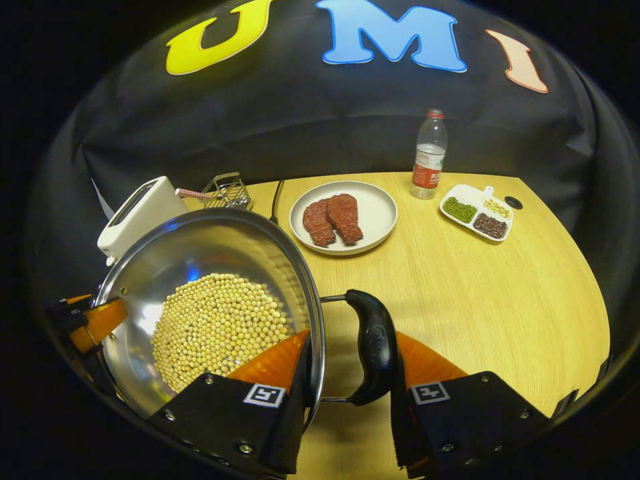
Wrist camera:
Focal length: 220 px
**Question:** Could you estimate how far pixel 239,123 is from the camera?
**Answer:** That's 41 cm.

**Question:** Which of pixel 259,323 or pixel 367,165 is the shorter distance from the camera?
**Answer:** Pixel 259,323 is nearer.

**Question:** I want to know how far pixel 383,297 is from the camera.
**Answer:** It's roughly 30 cm from the lens.

**Question:** Tell me the distance from the viewpoint to pixel 174,229.
**Answer:** Approximately 21 cm.

**Question:** How far does the camera sit from pixel 365,283?
**Answer:** Looks like 32 cm.

